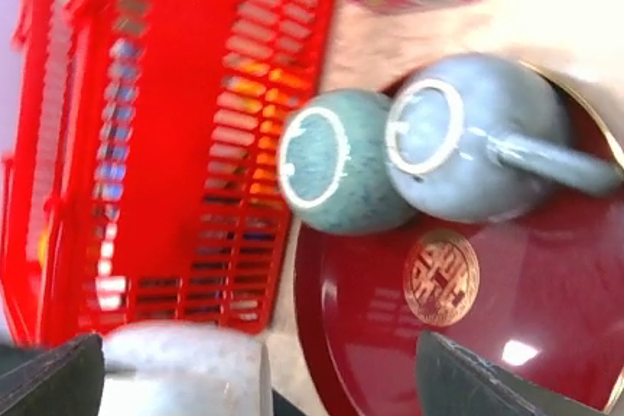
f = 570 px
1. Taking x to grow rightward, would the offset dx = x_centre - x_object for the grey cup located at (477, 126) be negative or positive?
negative
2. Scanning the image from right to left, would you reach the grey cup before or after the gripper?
before
